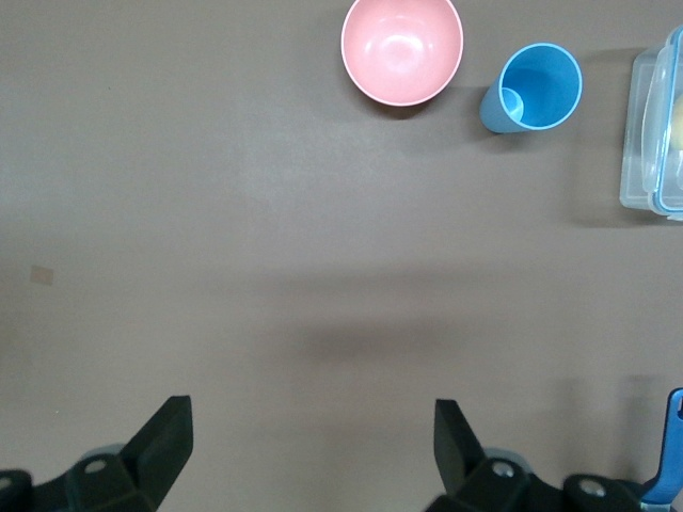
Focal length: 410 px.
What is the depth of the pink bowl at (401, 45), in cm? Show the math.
True size ≈ 13.4 cm
Edge pixels: (342, 53), (461, 53)
Apparent size = 461 - 342 = 119 px
Depth = focal length * true size / apparent size = 410 * 13.4 / 119 = 46.2 cm
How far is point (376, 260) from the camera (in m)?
0.539
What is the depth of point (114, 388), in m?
0.567
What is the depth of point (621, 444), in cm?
57.2
